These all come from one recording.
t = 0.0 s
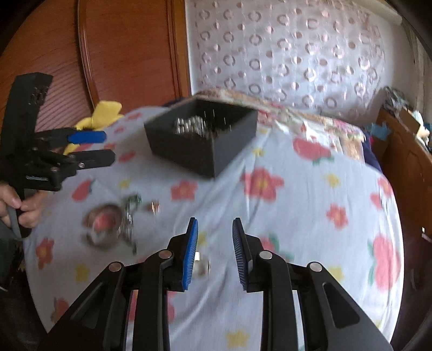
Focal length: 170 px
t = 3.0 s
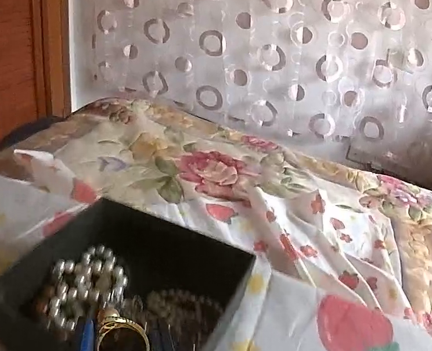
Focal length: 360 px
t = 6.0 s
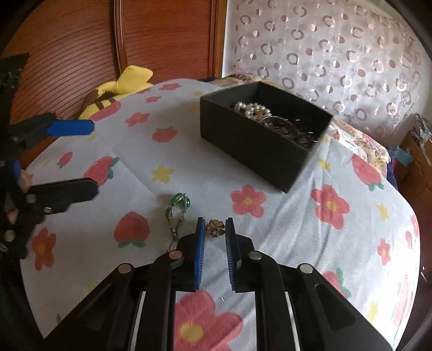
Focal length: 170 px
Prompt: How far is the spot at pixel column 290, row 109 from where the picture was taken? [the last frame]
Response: Estimated at 20.9 centimetres.

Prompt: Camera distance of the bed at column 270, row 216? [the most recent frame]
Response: Somewhere near 14.2 centimetres.

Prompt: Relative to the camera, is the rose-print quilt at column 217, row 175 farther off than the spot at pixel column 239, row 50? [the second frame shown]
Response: nope

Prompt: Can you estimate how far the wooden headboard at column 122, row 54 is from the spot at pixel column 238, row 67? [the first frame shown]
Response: About 143.9 centimetres.

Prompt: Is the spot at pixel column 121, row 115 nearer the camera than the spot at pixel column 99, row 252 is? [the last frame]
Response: nope

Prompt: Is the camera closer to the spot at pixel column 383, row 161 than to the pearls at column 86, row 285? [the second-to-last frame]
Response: nope

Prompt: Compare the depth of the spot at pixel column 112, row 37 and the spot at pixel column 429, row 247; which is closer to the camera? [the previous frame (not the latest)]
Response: The spot at pixel column 429, row 247, I think.

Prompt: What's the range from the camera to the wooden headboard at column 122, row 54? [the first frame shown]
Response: I'd say 62.8 centimetres.

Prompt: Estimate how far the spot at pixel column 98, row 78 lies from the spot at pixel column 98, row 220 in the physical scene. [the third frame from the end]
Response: Estimated: 86.0 centimetres.

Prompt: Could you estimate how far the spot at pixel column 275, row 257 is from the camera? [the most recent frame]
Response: Around 11.8 centimetres.

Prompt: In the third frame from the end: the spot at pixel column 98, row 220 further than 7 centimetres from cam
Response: yep

